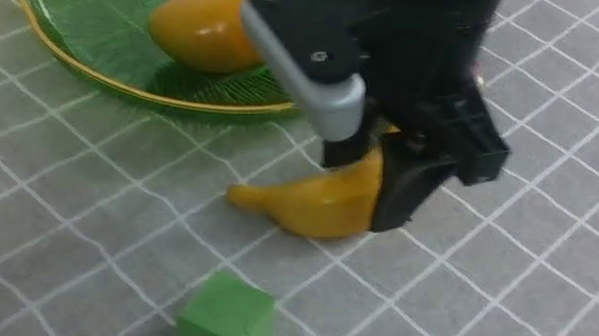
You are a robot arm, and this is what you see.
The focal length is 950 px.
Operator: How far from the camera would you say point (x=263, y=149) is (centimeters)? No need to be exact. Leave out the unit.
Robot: 61
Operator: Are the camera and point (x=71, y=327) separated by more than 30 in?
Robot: No
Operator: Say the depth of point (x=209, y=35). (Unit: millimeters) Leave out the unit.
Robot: 593
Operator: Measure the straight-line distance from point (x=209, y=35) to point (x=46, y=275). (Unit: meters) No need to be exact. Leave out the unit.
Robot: 0.18
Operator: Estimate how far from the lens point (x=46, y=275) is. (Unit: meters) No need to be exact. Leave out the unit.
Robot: 0.51
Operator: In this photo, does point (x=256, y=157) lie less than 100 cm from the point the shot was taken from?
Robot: Yes
